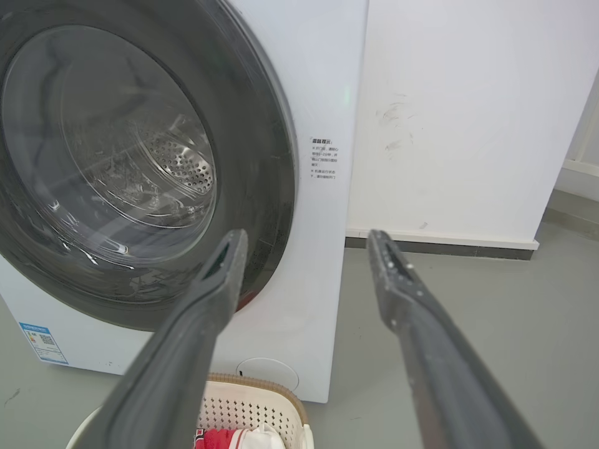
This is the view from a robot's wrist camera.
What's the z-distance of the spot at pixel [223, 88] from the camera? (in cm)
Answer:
29.7
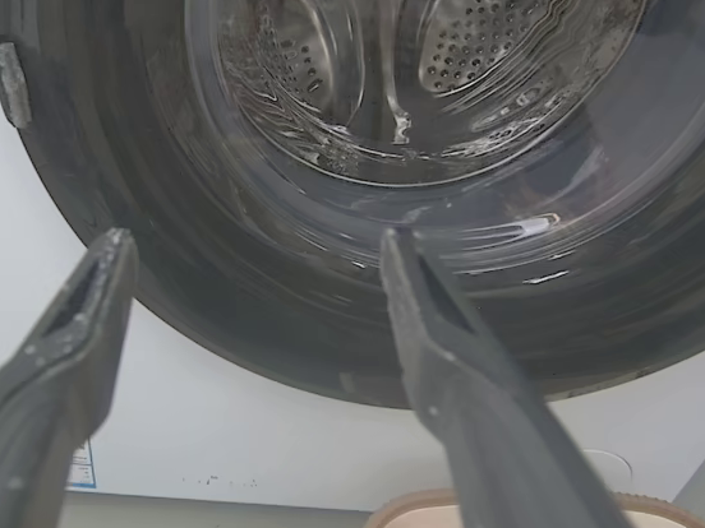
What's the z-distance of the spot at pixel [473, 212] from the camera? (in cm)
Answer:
44.8
